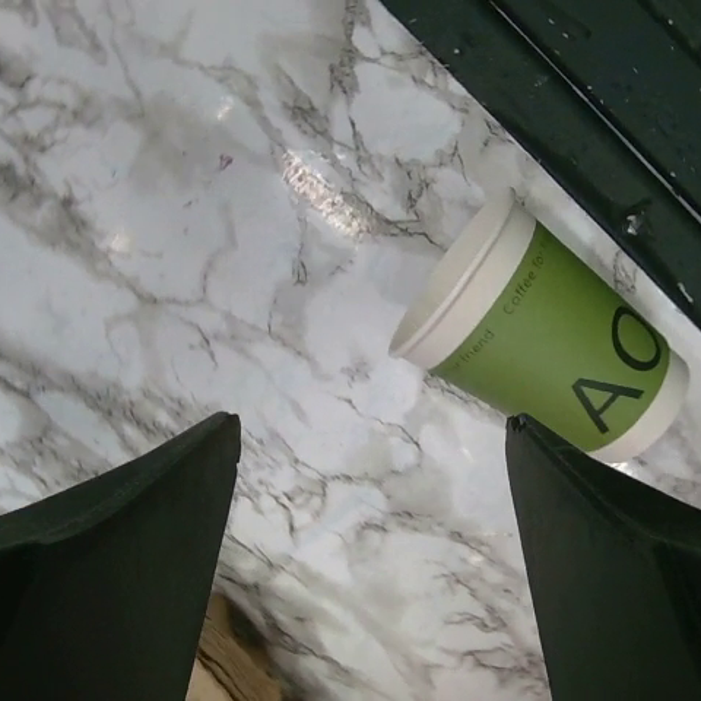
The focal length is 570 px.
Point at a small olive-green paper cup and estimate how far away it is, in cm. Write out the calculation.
Pixel: (514, 320)
Opposite edges: (503, 411), (601, 280)
Size in the image = √((601 − 503)² + (411 − 280)²) = 164 px
True size ≈ 6.7 cm
Distance = focal length × true size / size in the image = 570 × 6.7 / 164 = 23.3 cm
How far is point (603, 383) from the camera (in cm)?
22.6
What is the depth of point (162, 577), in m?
0.101
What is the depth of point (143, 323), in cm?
32.7
